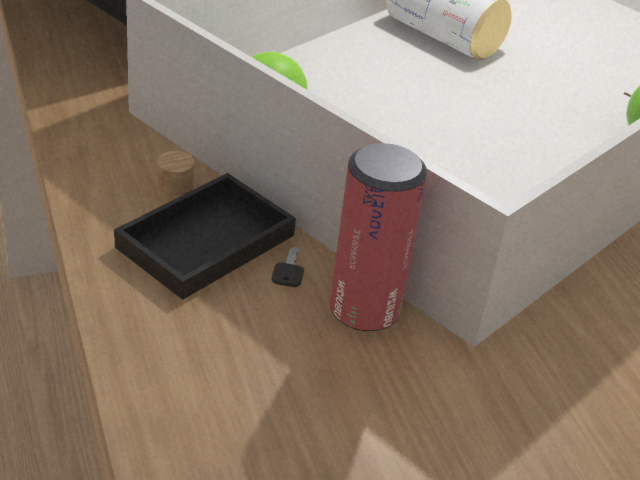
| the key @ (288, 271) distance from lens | 810 millimetres |
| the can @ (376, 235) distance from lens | 710 millimetres |
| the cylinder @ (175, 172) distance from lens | 862 millimetres |
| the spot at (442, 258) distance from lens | 754 millimetres |
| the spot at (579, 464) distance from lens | 691 millimetres |
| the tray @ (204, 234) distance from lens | 836 millimetres |
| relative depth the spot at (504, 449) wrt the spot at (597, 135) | -312 millimetres |
